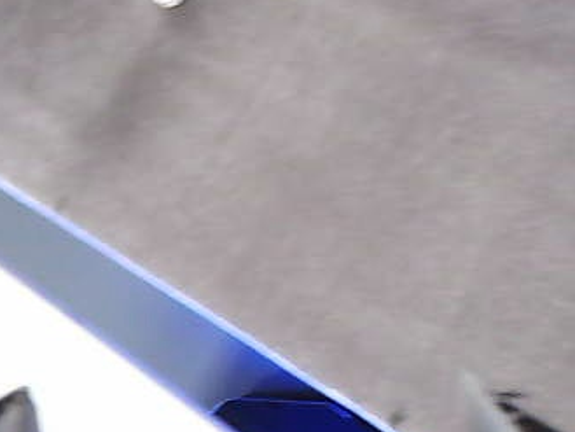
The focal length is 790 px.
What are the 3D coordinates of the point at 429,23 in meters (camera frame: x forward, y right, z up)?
(0.377, 0.066, 0.090)

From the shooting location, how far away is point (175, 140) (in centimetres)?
40.9

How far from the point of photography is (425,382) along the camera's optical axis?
32.8cm

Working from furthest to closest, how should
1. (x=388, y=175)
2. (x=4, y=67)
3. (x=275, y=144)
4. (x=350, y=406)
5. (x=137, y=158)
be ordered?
1. (x=4, y=67)
2. (x=137, y=158)
3. (x=275, y=144)
4. (x=388, y=175)
5. (x=350, y=406)

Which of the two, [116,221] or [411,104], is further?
[116,221]

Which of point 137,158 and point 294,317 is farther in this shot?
point 137,158

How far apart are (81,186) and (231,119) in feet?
0.299

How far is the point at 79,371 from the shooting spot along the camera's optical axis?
0.390 metres

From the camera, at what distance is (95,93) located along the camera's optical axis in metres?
0.437

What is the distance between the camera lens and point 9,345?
1.345 feet

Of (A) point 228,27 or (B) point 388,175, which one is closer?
(B) point 388,175

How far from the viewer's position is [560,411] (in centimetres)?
30.7

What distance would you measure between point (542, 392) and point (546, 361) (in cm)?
1.2

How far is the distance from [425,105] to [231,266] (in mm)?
117

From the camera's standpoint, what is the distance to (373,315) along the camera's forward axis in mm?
344

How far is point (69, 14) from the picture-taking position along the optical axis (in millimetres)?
461

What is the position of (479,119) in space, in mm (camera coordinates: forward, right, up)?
(355, 85, 42)

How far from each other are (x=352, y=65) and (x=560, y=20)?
0.307 feet

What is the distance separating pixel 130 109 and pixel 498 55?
0.191 m

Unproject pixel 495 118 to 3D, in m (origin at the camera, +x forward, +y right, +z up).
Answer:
(0.352, 0.091, 0.043)

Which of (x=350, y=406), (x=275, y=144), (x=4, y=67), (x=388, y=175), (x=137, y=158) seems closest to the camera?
(x=350, y=406)

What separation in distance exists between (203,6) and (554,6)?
0.585ft

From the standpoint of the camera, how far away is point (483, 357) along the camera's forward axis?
1.059 feet
